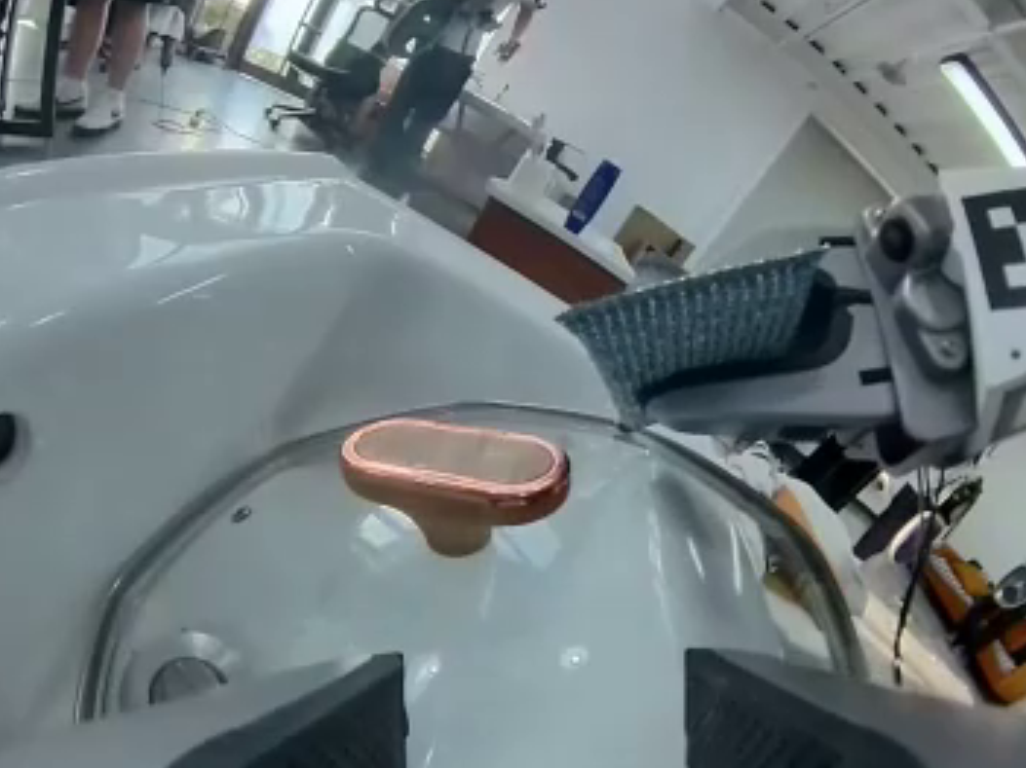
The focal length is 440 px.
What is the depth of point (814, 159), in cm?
286.2
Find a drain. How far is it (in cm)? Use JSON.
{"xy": [179, 673], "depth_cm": 14.5}
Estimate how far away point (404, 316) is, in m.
0.300
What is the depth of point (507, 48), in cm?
260.2
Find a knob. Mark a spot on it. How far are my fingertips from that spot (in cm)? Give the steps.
Where the fingertips would meet: at (574, 633), depth: about 11.0 cm
Knob: at (454, 471), depth: about 12.3 cm
Forward = object depth - fingertip depth = 12.3 - 11.0 = 1.3 cm
Right of the fingertips: about -3.3 cm
Down from the fingertips: about -4.2 cm
Total distance = sqrt(forward^2 + right^2 + down^2) = sqrt(1.3^2 + (-3.3)^2 + (-4.2)^2) = 5.5 cm
